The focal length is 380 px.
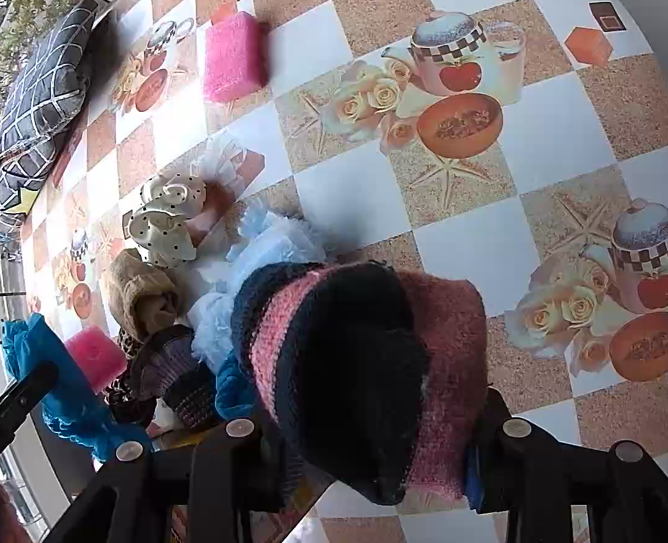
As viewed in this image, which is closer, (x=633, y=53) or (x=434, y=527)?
(x=633, y=53)

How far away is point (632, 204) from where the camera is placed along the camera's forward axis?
16.2 cm

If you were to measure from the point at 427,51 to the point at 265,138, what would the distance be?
5.01 inches

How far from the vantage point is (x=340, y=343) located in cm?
7.5

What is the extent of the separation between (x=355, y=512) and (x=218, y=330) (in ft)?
0.541

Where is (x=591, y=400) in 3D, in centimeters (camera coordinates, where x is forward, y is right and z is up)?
(17.4, 14.7, -7.8)

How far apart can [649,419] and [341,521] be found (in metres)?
0.228

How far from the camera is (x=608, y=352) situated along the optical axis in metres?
0.170

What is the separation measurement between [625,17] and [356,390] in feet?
0.898

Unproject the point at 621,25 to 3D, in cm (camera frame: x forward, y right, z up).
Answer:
(15.1, 17.9, 15.9)

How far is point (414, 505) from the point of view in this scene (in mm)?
221

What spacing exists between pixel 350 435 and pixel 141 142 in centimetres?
34.9

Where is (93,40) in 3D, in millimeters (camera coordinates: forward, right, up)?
(373, -346, 309)

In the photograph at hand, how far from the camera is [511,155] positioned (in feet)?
0.629

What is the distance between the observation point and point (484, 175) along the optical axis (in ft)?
0.654

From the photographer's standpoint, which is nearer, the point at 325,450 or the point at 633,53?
the point at 325,450

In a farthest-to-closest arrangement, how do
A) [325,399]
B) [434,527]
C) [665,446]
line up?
[434,527] > [665,446] > [325,399]

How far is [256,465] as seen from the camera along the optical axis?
7.4cm

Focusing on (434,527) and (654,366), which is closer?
(654,366)

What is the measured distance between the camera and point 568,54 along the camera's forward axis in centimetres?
17.0

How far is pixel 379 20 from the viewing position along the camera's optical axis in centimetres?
22.0

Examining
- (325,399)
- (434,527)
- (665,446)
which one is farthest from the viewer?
(434,527)

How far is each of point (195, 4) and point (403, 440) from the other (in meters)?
0.409
